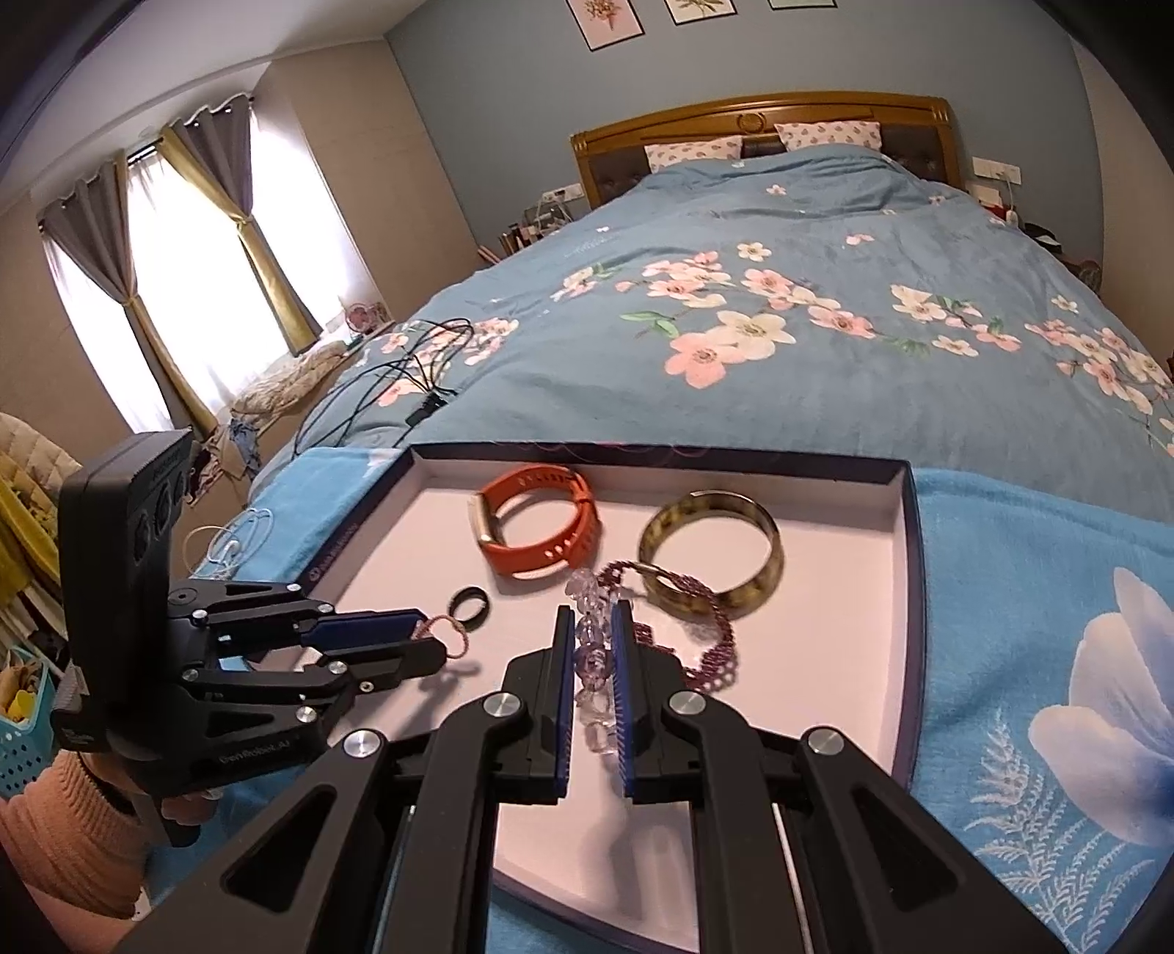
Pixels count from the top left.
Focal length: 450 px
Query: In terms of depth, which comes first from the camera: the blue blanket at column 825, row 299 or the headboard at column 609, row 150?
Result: blue blanket
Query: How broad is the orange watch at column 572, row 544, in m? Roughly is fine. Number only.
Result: 0.06
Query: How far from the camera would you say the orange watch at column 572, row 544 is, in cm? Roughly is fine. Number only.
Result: 20
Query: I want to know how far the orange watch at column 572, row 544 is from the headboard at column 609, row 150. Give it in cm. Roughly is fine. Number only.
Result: 226
